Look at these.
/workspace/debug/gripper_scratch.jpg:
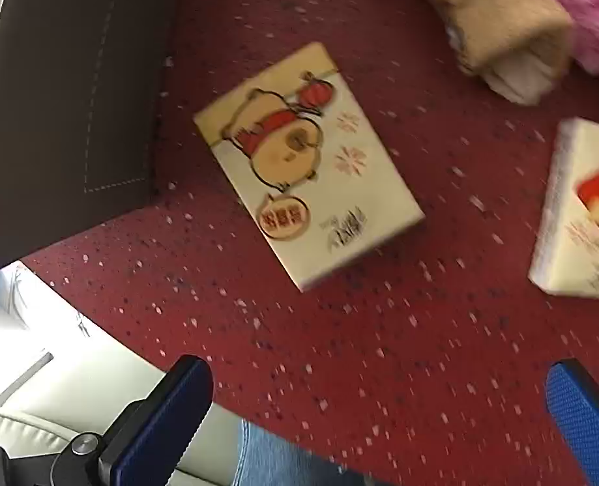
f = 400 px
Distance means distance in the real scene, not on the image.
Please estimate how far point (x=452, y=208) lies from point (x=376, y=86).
7.1 cm

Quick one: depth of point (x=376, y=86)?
17.7 cm

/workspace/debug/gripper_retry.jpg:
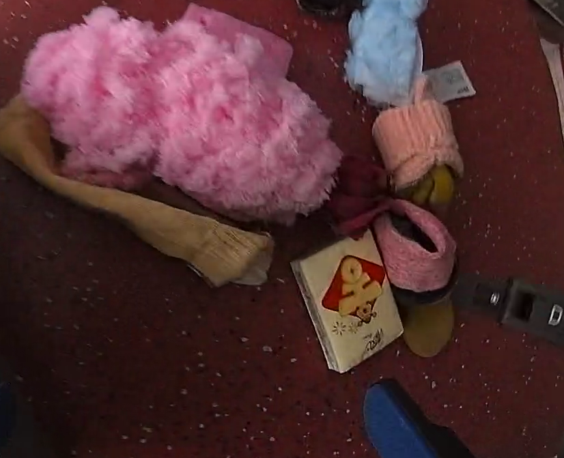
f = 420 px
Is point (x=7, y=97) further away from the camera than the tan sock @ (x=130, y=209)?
Yes

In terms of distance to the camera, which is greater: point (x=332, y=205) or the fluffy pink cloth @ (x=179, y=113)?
Point (x=332, y=205)

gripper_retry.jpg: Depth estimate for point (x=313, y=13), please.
28.0 cm

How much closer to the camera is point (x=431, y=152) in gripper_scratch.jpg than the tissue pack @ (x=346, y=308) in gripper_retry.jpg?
5.7 cm

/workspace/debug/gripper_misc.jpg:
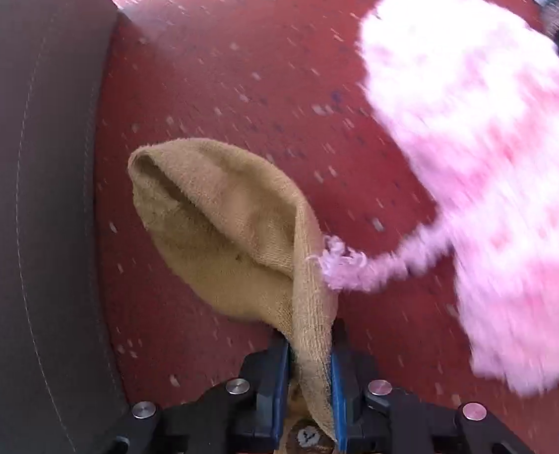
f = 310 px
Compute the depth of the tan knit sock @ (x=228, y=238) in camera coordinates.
12.1 cm

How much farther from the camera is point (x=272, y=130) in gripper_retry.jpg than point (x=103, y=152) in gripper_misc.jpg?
4.3 cm

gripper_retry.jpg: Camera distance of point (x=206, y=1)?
25.4 cm

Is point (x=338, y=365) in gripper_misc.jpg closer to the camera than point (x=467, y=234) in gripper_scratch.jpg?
Yes

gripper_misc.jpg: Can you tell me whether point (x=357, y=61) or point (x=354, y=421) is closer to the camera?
Point (x=354, y=421)

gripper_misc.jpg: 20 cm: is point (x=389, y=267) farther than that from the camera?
No

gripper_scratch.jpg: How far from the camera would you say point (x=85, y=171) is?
13.8 cm

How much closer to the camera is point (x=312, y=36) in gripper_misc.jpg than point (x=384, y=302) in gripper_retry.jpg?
11.4 cm

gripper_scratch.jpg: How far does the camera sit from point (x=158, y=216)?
20.3 cm

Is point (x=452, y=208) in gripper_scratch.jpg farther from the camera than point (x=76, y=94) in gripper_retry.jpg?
Yes

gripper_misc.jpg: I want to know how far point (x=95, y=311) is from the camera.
12.1 cm

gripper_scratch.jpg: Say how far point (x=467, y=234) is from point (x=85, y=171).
17.6 cm

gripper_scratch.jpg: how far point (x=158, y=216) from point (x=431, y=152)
14.2 cm

